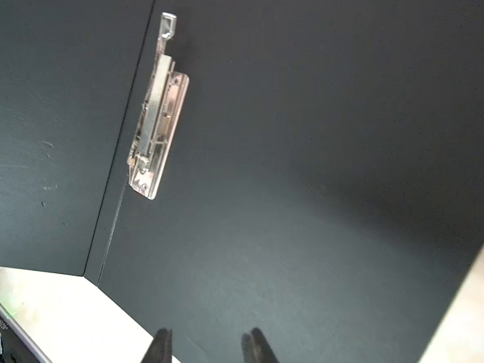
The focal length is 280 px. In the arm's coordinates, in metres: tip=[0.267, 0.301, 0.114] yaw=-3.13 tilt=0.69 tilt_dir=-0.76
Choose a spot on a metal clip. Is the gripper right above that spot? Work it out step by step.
Metal clip: pixel (166, 90)
Going straight down, the gripper lands at: (281, 267)
Error right in the picture ≈ -0.083 m
Error up in the picture ≈ 0.119 m
Picture right, in the arm's axes = (cos(yaw), sin(yaw)) = (cos(-3.13), sin(-3.13)) = (-1.000, -0.012)
Picture up, in the arm's axes = (-sin(yaw), cos(yaw)) = (0.012, -1.000)
Move = error right · picture right + error up · picture up = -0.083 · (-1.000, -0.012) + 0.119 · (0.012, -1.000) = (0.084, -0.118) m
New position = tip + move = (0.267, 0.301) + (0.084, -0.118) = (0.351, 0.183) m
Length of the move = √(0.084² + (-0.118)²) = 0.145 m
Lined up (within 0.02 m)? 0.145 ≥ 0.02, so no
